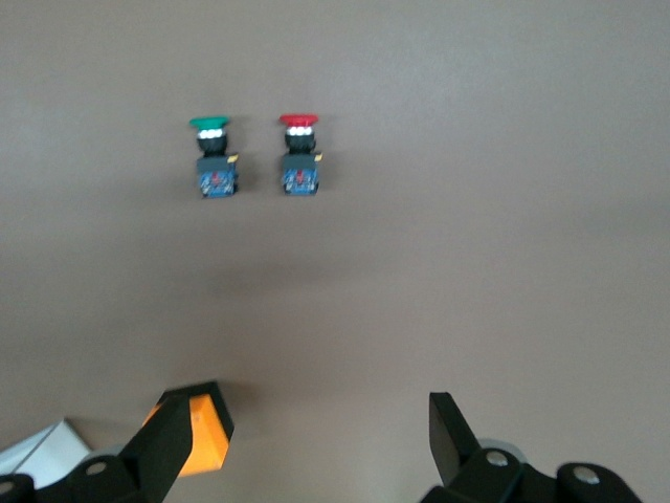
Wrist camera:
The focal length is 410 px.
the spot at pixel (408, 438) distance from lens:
54.1 centimeters
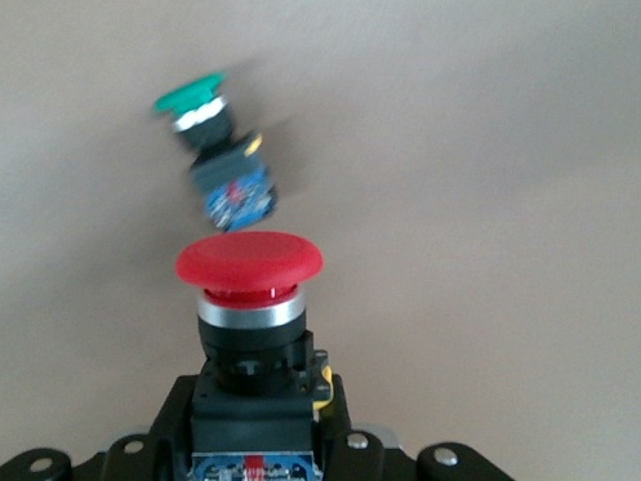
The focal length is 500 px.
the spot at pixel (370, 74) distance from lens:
27.2 centimeters
